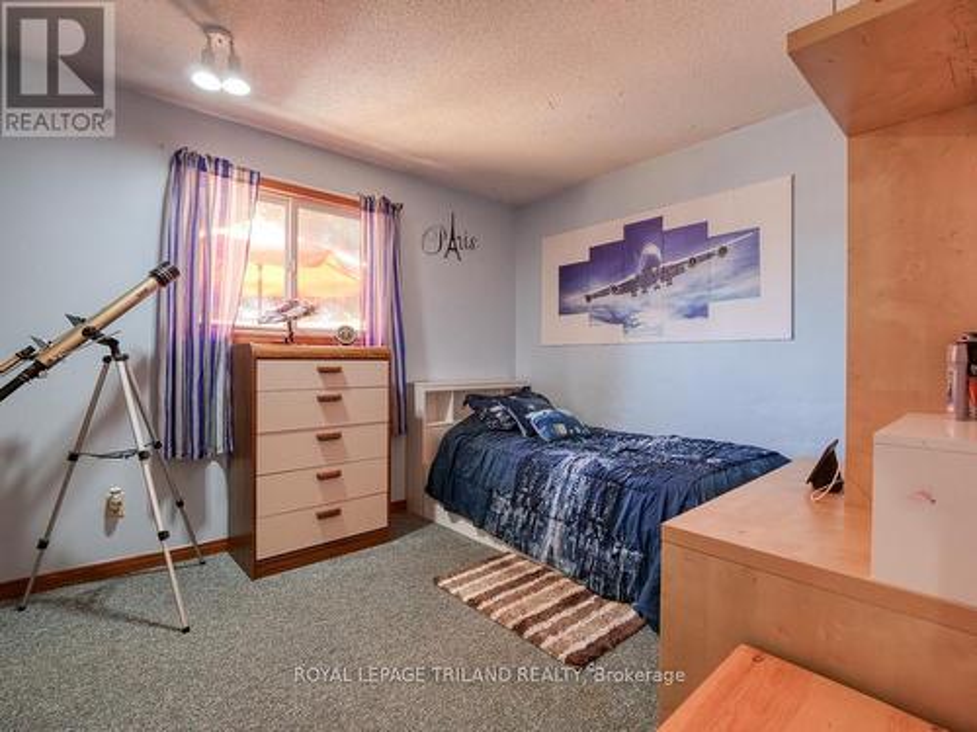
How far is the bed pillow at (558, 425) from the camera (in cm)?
292.2
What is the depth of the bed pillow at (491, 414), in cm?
309.6
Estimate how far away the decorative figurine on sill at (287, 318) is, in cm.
264.6
